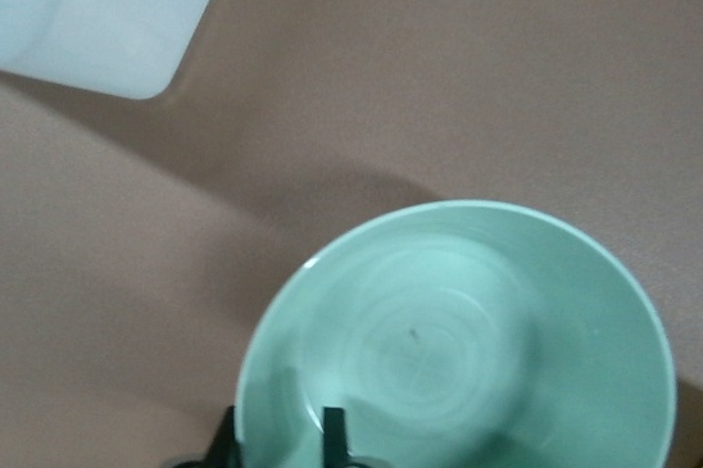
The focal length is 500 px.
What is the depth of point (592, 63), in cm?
16.3
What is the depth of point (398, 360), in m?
0.17
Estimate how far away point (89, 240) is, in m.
0.17
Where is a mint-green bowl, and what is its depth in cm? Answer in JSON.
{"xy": [489, 351], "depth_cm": 17.0}
